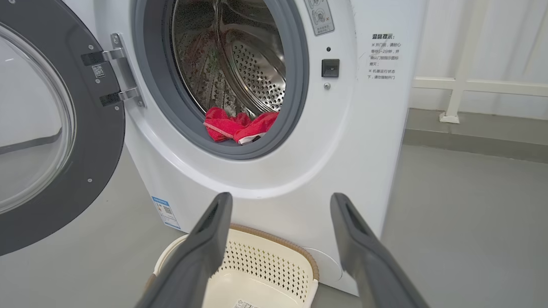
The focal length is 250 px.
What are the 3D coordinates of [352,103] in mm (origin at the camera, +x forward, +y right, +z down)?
(322, 99, -64)

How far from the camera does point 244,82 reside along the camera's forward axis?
84.8 cm

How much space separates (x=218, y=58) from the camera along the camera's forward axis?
81.5cm

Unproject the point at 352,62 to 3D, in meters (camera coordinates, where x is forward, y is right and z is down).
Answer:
(0.311, 0.094, -0.109)

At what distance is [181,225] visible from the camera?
2.279 feet

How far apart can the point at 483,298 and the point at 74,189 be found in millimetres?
860

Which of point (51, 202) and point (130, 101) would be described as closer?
point (51, 202)

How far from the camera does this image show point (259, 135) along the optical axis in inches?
18.77

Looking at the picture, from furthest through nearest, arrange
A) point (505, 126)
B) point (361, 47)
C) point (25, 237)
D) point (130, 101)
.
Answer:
point (505, 126), point (130, 101), point (25, 237), point (361, 47)

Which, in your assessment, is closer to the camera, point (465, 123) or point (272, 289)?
point (272, 289)

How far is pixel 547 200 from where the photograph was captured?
0.722 metres

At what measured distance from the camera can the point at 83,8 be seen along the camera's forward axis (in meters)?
0.457

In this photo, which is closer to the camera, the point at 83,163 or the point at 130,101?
the point at 83,163

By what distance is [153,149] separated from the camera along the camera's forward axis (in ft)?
1.864

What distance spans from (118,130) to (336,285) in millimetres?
559

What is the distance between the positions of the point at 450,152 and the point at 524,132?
0.954 ft

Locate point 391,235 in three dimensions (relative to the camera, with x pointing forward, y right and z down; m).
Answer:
(0.662, 0.324, 0.225)

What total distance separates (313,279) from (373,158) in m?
0.237

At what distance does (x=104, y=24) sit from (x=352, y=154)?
0.500 meters

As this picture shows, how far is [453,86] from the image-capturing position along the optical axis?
3.507ft

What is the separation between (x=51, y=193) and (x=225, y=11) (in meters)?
0.635

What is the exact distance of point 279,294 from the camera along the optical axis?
53.6 centimetres

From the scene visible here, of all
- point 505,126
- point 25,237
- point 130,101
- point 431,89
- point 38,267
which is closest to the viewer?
point 25,237
